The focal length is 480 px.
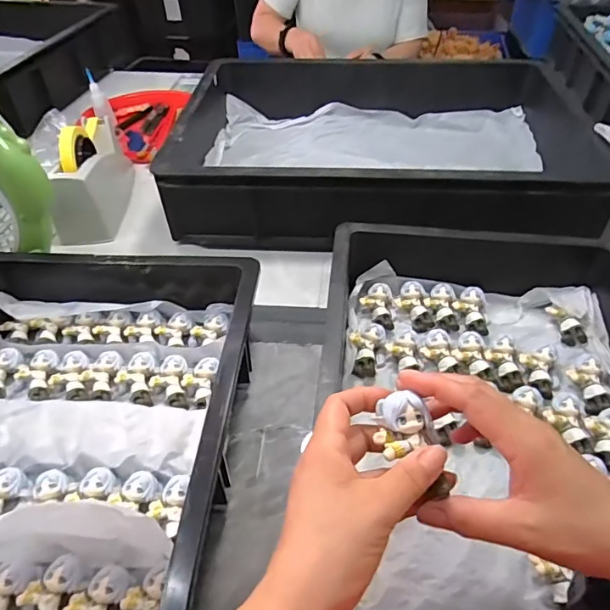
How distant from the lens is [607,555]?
230mm

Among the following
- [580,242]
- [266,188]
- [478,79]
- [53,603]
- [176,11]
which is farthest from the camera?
[176,11]

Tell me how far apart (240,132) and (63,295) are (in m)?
0.466

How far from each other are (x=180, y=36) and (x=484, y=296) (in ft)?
6.852

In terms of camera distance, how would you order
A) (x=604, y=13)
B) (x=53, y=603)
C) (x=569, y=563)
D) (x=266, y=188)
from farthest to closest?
(x=604, y=13), (x=266, y=188), (x=53, y=603), (x=569, y=563)

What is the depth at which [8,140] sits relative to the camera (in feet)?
1.536

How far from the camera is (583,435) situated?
1.379 ft

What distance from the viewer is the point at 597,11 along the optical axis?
3.131ft

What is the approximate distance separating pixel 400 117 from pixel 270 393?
603 mm

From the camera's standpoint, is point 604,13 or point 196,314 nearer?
point 196,314

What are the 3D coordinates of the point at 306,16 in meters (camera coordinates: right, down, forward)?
(0.005, -0.694, 1.150)

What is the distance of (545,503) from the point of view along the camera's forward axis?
0.245 meters

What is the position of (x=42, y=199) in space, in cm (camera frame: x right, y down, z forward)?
(-27.4, -11.0, 50.6)

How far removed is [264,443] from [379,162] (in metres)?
0.555

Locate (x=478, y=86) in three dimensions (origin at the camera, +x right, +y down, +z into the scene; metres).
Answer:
(0.300, -0.378, 0.816)

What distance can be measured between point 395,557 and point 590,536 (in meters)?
0.170

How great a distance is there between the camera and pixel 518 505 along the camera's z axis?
0.250 meters

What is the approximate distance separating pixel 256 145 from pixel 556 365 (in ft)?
1.959

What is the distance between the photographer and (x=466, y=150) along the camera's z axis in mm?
814

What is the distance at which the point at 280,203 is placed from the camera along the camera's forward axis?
2.016 ft

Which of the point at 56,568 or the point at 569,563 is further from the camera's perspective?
the point at 56,568

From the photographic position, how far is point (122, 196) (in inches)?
28.10

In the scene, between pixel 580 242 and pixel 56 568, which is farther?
pixel 580 242
